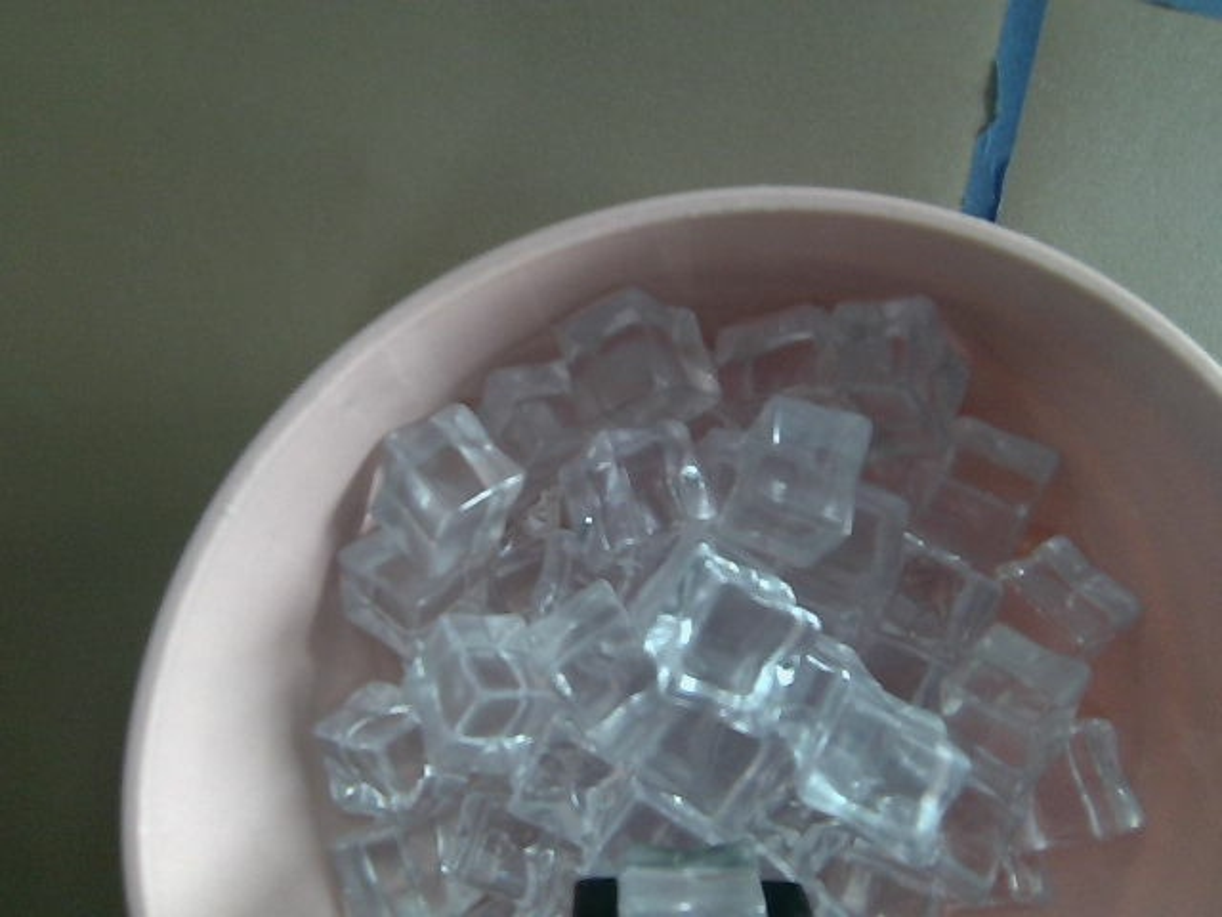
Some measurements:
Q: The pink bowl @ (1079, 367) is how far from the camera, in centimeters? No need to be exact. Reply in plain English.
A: The pink bowl @ (1079, 367) sits 15 centimeters from the camera.
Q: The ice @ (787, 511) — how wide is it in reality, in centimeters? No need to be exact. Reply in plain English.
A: The ice @ (787, 511) has a width of 2 centimeters.
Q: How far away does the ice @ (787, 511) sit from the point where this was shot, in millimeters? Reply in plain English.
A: Along the camera's viewing axis, the ice @ (787, 511) is 160 millimeters out.
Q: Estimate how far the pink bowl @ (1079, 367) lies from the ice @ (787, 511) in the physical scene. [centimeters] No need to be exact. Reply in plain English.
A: The estimated distance from the pink bowl @ (1079, 367) to the ice @ (787, 511) is 6 centimeters.
